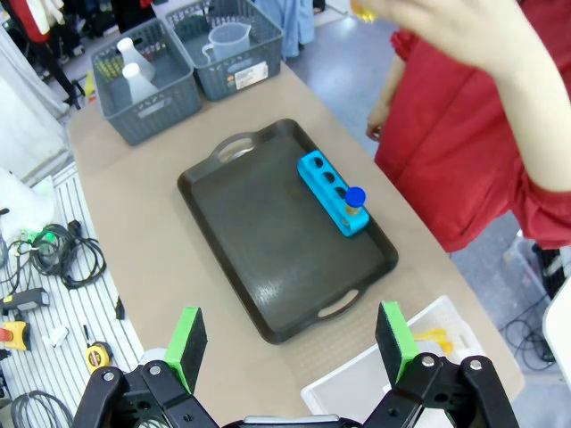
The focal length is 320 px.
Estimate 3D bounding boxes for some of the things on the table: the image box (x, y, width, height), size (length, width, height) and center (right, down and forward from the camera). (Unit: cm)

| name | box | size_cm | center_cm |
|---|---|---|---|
| dark brown tray | [178, 119, 220, 224] | [40.6, 28.6, 1.8] | [-0.8, 1.0, 61.9] |

